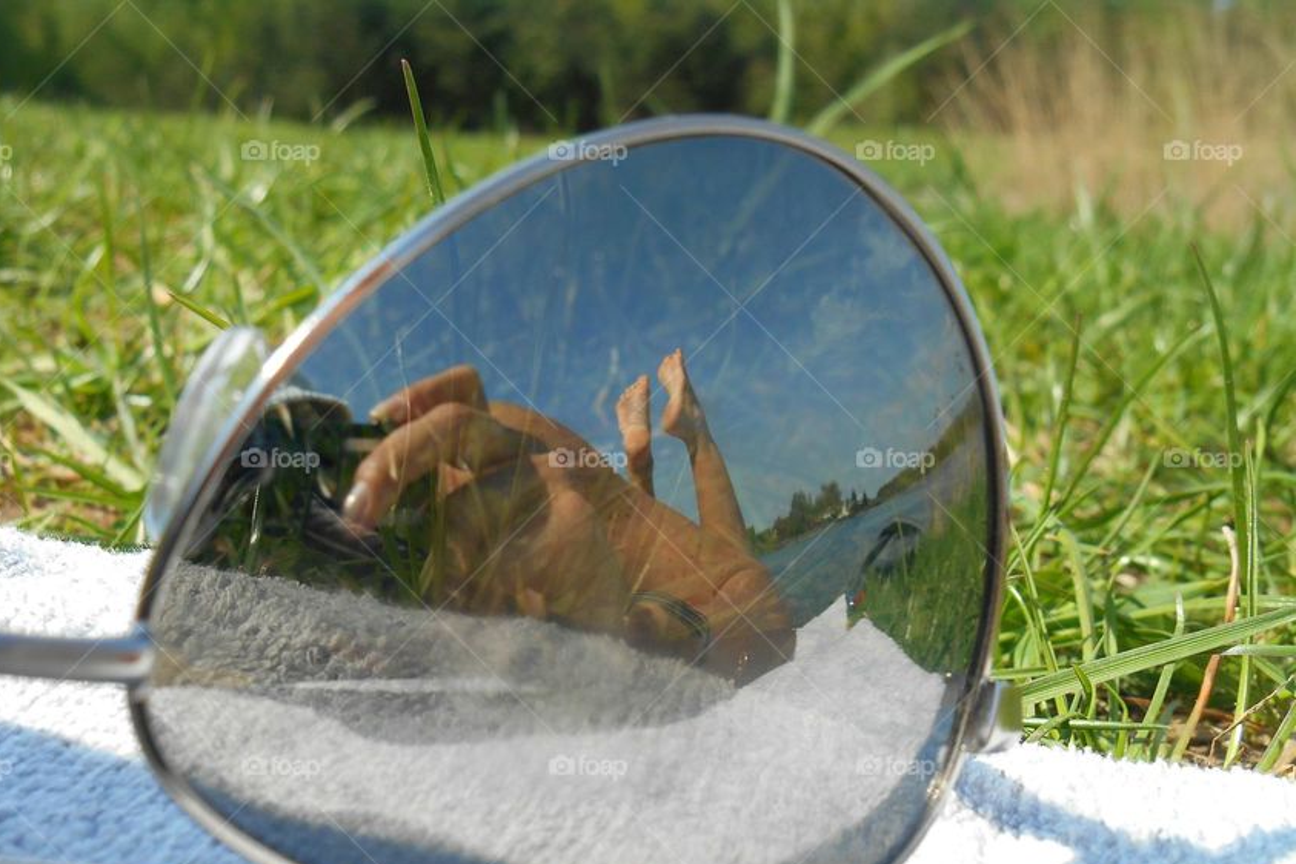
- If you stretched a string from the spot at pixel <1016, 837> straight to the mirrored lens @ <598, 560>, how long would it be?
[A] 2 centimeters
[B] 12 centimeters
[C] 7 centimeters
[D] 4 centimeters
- D
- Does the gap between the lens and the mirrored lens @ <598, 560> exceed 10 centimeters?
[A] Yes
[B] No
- A
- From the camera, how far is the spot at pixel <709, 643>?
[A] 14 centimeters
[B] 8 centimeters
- A
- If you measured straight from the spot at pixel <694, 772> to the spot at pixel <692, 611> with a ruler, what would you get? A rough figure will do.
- 1 centimeter
